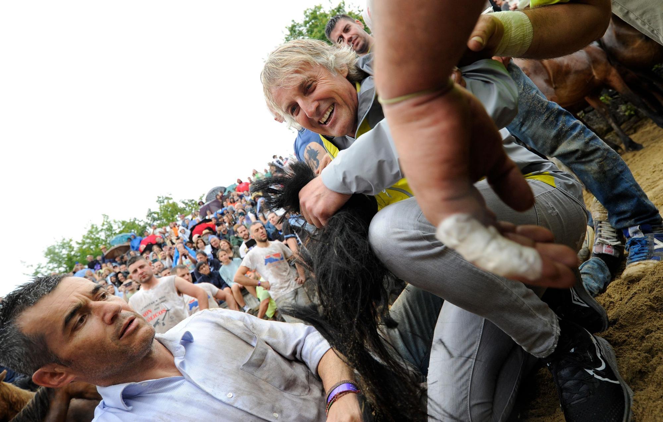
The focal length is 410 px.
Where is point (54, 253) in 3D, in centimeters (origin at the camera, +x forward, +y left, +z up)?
(3197, 2150, -332)

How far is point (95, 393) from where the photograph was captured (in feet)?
9.32

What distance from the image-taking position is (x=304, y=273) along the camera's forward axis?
1.76 metres

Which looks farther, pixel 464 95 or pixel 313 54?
pixel 313 54

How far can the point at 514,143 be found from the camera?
1824 mm

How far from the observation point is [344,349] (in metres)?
1.44

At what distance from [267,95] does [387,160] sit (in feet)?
3.33

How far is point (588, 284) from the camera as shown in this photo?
256 cm

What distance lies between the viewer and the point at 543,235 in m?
0.56

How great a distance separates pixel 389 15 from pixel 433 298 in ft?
5.26

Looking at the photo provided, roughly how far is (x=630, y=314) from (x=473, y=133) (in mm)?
1931

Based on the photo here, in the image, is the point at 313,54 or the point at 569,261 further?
the point at 313,54

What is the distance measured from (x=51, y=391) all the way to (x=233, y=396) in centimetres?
164

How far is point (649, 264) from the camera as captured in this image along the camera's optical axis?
228cm

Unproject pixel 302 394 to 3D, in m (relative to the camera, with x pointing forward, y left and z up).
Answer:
(1.90, 0.14, -0.85)

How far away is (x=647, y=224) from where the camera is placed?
2.53 m

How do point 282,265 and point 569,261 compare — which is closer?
point 569,261

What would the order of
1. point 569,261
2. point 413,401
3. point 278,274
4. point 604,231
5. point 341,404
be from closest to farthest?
point 569,261 → point 413,401 → point 341,404 → point 604,231 → point 278,274

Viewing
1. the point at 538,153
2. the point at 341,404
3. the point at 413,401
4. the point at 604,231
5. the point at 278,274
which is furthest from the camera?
the point at 278,274

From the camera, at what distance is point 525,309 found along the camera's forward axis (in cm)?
133

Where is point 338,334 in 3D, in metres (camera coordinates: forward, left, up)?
(1.46, -0.03, -0.44)

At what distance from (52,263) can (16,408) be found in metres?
33.9

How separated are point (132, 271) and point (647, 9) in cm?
608
